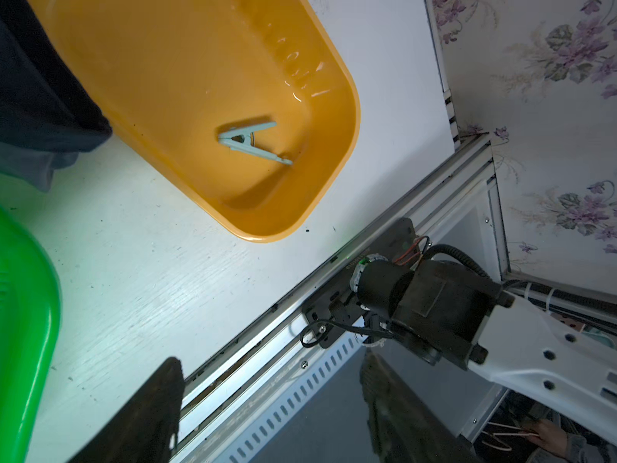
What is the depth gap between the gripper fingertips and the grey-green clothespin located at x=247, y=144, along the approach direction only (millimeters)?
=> I'd say 193mm.
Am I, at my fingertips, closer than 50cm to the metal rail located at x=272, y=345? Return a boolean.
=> true
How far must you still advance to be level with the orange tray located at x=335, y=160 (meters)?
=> 0.177m forward.
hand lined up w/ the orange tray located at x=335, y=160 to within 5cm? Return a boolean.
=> false
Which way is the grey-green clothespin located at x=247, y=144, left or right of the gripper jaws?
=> Left, as far as I can tell.
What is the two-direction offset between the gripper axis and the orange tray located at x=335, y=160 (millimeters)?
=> Move 55mm right and 33mm up.
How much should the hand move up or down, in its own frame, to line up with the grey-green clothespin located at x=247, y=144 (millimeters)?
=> Move the gripper 44mm up.
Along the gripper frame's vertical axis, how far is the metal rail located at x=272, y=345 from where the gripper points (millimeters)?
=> Shift 168mm down.
